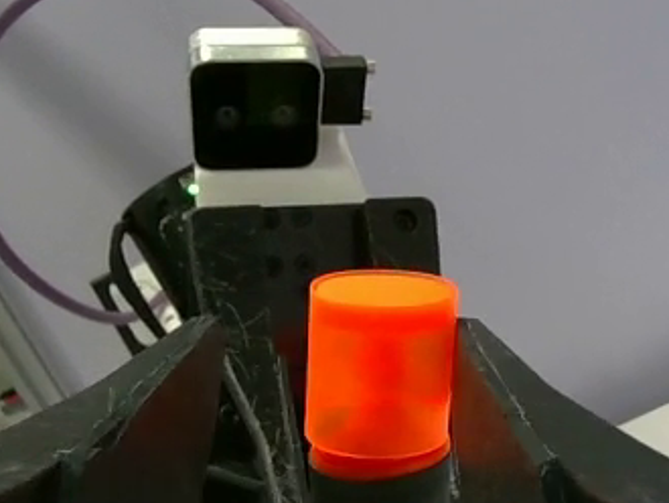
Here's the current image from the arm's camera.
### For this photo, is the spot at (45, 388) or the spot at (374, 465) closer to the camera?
the spot at (374, 465)

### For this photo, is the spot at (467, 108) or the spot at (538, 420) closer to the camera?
the spot at (538, 420)

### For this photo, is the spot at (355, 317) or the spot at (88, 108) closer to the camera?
the spot at (355, 317)

